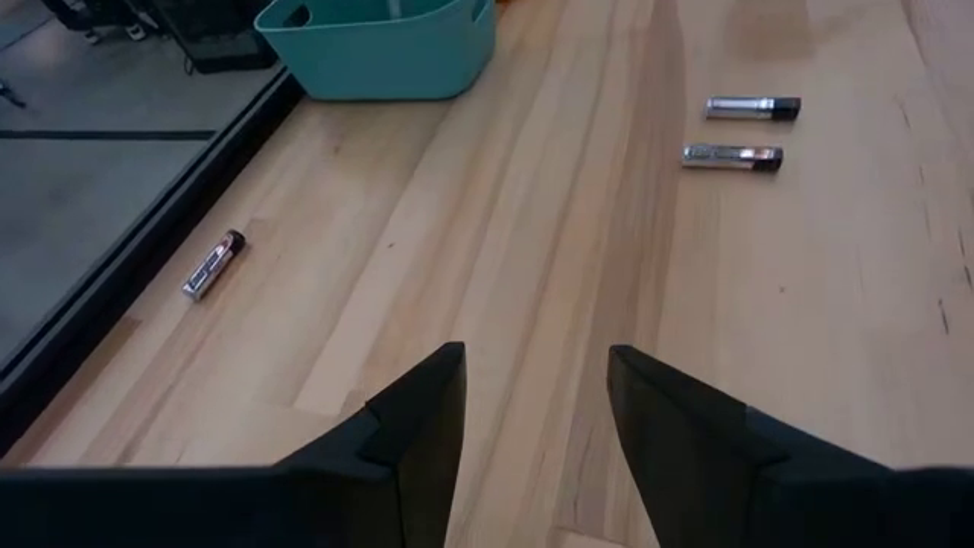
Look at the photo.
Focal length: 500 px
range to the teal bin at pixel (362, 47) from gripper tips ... 10.6 inches
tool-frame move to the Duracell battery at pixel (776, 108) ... right by 5.3 inches; up by 2.0 inches; forward by 6.5 inches
